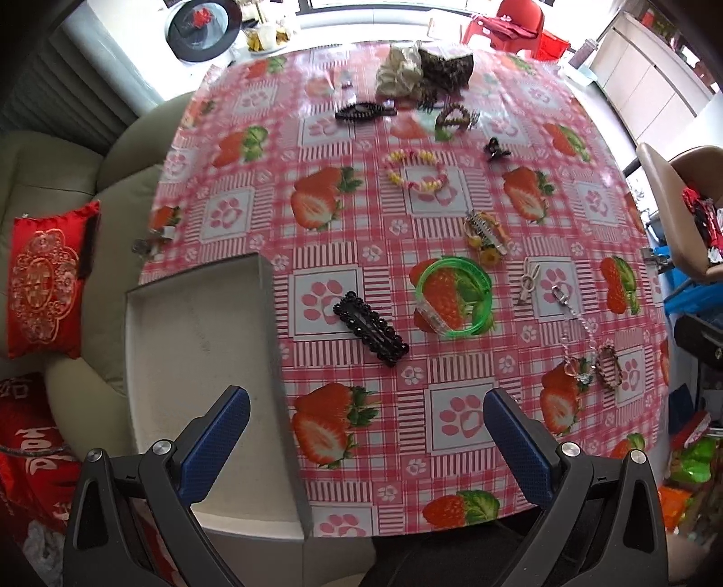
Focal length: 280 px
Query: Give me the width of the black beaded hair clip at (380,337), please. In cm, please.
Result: 2.7
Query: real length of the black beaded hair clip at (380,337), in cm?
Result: 7.8
